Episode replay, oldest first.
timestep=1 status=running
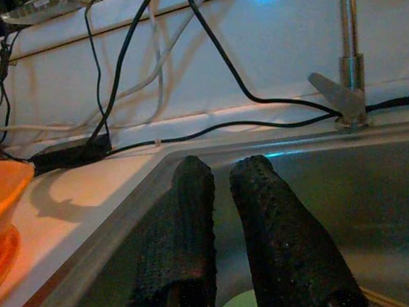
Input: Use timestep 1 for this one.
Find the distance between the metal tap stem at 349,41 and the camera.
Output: Estimated at 34 cm.
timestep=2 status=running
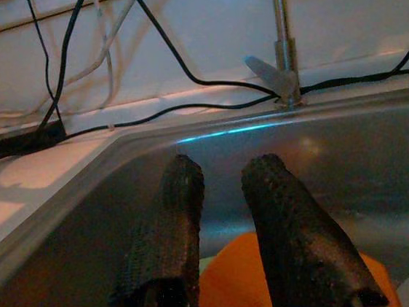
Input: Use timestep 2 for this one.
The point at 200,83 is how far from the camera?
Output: Its depth is about 40 cm.
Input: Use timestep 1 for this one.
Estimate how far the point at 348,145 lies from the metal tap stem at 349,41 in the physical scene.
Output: My estimate is 12 cm.
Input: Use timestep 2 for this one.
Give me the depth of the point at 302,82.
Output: The camera is 43 cm from the point at 302,82.
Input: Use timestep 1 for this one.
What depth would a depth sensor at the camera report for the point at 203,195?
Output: 8 cm, roughly.
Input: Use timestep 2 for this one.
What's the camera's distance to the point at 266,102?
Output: Looks like 43 cm.
